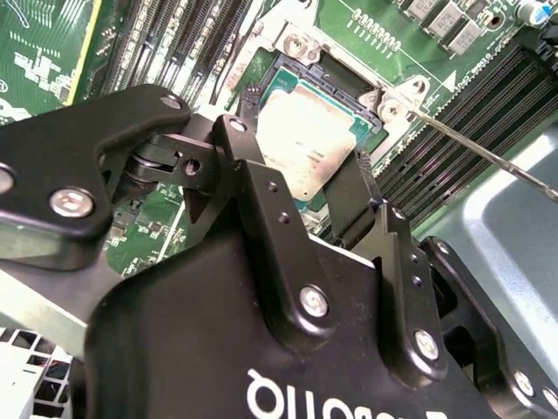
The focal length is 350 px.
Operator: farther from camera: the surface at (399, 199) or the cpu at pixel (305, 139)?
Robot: The surface at (399, 199).
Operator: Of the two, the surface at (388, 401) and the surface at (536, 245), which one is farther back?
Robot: The surface at (536, 245).
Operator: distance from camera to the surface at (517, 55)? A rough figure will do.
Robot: 127 mm.
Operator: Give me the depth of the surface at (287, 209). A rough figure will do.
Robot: 88 mm.
